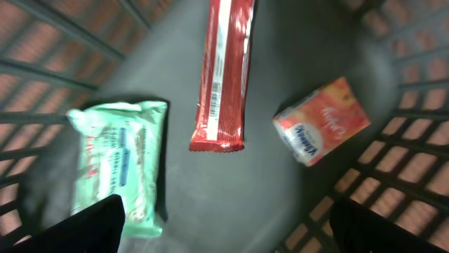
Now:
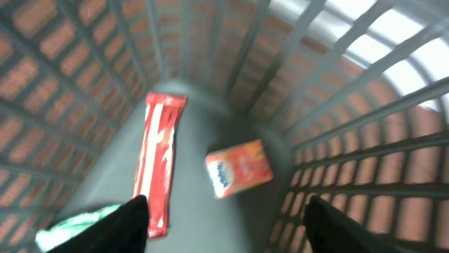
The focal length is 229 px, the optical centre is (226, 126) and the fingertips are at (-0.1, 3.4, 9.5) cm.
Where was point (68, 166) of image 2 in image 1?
[108, 33]
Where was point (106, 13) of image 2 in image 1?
out of view
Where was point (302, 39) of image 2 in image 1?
out of view
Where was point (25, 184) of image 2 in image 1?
[51, 41]
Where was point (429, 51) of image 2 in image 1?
out of view
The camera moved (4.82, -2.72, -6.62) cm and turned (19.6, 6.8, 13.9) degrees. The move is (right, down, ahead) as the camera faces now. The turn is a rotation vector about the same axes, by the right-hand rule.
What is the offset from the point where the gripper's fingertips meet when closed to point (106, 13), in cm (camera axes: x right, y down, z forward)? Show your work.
In image 1: out of view, so can't triangulate
Depth by eye ≈ 18.1 cm
Right of the camera ≈ -9.6 cm
Down from the camera ≈ -9.1 cm
From the fingertips = (right, down, depth) - fingertips = (-9.6, -9.1, 18.1) - (-0.1, 3.4, 9.5) = (-9.5, -12.5, 8.6) cm
If I closed now, would that point be between the fingertips? no
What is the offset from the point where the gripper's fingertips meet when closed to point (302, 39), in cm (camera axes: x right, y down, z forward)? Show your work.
In image 1: out of view, so can't triangulate
Depth by eye ≈ 19.1 cm
Right of the camera ≈ 6.4 cm
Down from the camera ≈ -7.4 cm
From the fingertips = (right, down, depth) - fingertips = (6.4, -7.4, 19.1) - (-0.1, 3.4, 9.5) = (6.5, -10.8, 9.6) cm
If I closed now, would that point be between the fingertips? no
